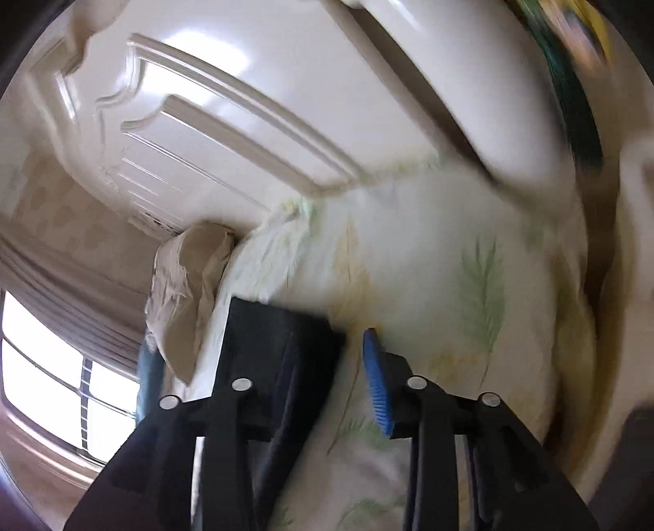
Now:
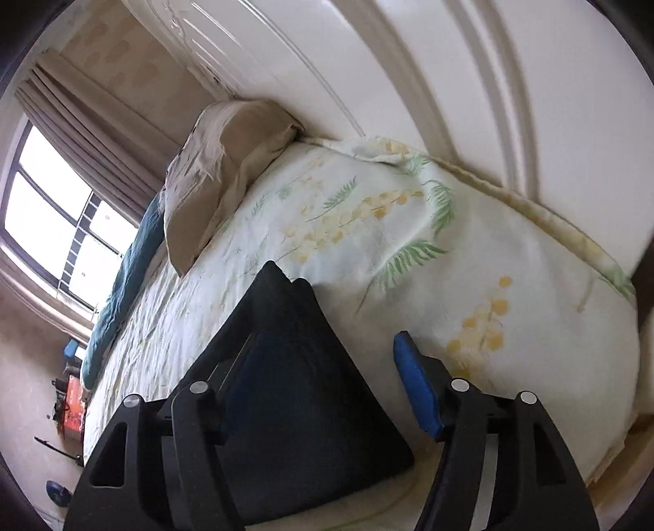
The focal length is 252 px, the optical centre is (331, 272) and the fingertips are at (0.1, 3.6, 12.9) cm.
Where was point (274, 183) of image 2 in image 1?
[230, 276]
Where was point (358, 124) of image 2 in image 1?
[265, 206]
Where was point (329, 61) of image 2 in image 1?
[226, 172]
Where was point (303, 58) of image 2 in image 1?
[213, 178]
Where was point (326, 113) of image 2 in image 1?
[243, 211]
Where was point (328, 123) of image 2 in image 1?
[248, 217]
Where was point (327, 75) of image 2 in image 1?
[229, 182]
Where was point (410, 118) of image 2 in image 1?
[283, 181]
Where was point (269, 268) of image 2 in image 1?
[236, 301]
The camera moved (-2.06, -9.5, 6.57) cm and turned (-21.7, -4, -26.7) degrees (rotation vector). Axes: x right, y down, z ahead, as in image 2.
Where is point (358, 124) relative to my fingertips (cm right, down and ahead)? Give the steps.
Same point in image 1: (265, 206)
Lens distortion: too large to triangulate
Depth by eye ≈ 21.2 cm
Right of the camera ≈ 2.6 cm
Down from the camera ≈ -14.4 cm
From the fingertips = (right, down, depth) − fingertips = (2.6, -14.4, 21.2) − (0.1, 3.6, 12.9) = (2.5, -18.0, 8.3) cm
Would closing now pinch that exact spot? no
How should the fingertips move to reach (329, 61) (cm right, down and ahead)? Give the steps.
Same point in image 1: (226, 172)
Lens distortion: too large to triangulate
Depth by eye ≈ 14.7 cm
Right of the camera ≈ -0.2 cm
Down from the camera ≈ -16.9 cm
From the fingertips = (right, down, depth) − fingertips = (-0.2, -16.9, 14.7) − (0.1, 3.6, 12.9) = (-0.3, -20.5, 1.8) cm
Would closing now pinch that exact spot? no
